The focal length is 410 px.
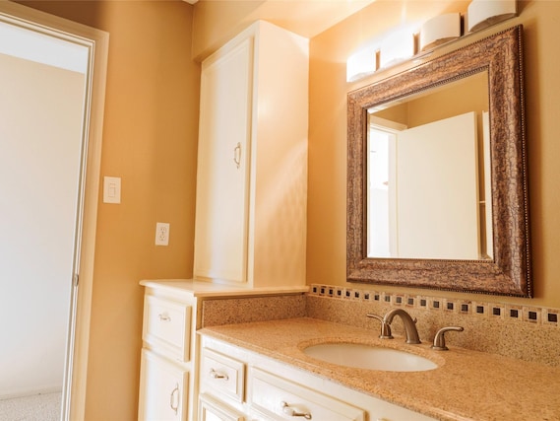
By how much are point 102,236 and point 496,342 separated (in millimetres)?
1692

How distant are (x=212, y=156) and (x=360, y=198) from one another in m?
0.86

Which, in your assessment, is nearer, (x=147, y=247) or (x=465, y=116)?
(x=465, y=116)

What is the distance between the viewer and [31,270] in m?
3.06

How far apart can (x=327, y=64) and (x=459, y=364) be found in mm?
1407

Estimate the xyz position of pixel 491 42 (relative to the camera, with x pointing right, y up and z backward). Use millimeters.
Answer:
(680, 538, -1330)

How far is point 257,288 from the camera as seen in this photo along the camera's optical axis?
1776 millimetres

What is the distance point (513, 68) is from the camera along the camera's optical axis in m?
1.27

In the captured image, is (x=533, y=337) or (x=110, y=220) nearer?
(x=533, y=337)

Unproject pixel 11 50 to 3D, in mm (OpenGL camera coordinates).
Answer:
(-1770, 1050, -2627)

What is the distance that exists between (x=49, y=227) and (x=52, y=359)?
1.02m

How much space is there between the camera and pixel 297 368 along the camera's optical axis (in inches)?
43.9

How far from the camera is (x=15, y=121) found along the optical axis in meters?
3.05

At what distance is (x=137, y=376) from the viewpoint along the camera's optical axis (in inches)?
78.7

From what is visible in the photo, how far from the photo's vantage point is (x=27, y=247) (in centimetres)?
305

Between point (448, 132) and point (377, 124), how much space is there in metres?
0.32

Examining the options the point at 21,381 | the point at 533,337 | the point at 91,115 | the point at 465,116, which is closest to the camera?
the point at 533,337

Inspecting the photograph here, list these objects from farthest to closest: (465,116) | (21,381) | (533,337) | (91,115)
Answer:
(21,381)
(91,115)
(465,116)
(533,337)

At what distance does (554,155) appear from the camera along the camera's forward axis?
1.19 m

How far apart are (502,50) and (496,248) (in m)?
0.62

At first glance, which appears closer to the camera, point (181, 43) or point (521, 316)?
point (521, 316)

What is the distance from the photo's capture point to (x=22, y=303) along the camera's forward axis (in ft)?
9.86

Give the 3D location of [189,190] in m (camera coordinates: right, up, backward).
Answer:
(-0.51, 0.11, -2.26)
